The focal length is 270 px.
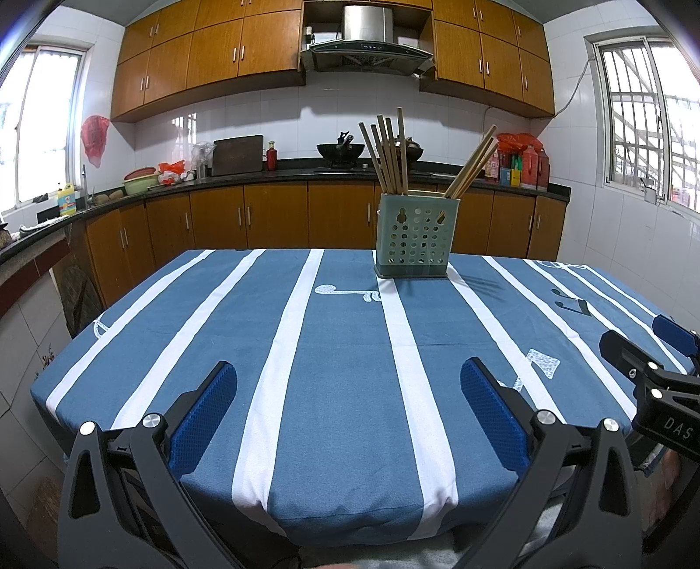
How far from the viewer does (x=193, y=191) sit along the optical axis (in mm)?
1402

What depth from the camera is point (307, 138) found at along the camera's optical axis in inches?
72.21

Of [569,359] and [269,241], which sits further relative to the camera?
[269,241]

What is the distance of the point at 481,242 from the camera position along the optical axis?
5.445 feet

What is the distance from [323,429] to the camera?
0.191 m

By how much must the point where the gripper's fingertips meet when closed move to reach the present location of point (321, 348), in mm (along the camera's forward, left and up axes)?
(157, 29, -35)

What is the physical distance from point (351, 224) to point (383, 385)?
1405 millimetres

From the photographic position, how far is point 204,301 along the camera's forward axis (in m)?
0.371

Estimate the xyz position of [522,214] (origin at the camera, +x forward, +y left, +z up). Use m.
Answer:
(1.579, -1.224, 0.494)

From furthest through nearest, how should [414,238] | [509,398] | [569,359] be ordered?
[414,238]
[569,359]
[509,398]

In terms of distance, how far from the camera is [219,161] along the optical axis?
5.867ft

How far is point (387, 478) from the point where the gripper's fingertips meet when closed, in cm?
10.6

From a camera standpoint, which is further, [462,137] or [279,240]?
[462,137]

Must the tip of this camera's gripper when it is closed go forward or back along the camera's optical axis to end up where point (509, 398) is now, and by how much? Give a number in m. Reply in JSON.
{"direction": "back", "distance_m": 0.057}

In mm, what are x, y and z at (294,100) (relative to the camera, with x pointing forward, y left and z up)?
(1698, 416, 1411)

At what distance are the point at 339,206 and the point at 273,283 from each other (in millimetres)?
1177

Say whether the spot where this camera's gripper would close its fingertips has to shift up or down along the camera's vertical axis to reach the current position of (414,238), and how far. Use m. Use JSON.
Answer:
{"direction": "up", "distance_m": 0.111}

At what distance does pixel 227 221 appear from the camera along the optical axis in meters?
1.501

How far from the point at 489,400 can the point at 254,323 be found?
300mm

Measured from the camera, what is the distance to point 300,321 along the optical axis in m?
0.334

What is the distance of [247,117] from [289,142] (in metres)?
0.421

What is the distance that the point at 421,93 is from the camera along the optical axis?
1705 mm

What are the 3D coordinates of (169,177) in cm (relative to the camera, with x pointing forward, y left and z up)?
(168.8, 142.8, 84.8)

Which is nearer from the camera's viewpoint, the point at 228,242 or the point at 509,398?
the point at 509,398

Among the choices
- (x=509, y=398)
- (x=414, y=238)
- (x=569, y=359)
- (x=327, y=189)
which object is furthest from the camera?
(x=327, y=189)

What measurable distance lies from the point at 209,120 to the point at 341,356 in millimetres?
2294

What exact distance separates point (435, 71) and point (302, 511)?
210.6cm
